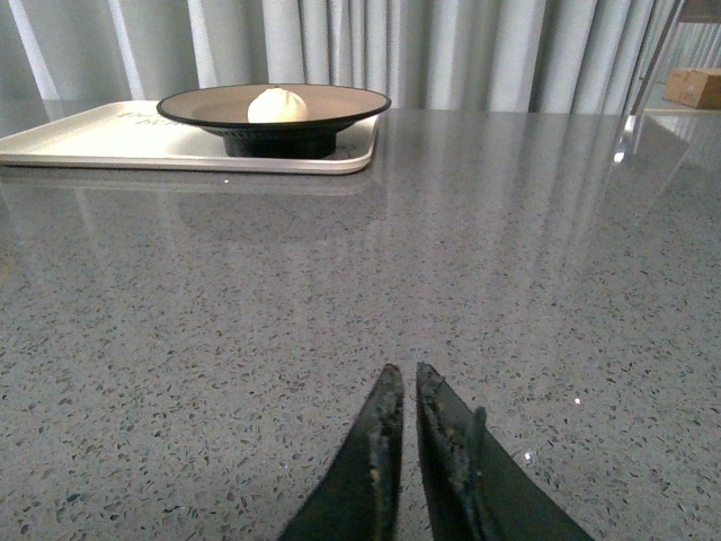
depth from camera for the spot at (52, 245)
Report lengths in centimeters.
The spot at (52, 245) sits about 28.2 cm away.

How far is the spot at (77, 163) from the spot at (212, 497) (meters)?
Estimated: 0.392 m.

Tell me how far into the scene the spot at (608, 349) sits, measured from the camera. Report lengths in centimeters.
Its depth is about 20.1 cm.

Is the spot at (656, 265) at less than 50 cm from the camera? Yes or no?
Yes

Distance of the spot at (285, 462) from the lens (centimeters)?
Somewhere near 14.9 cm.

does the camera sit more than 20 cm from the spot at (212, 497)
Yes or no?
No

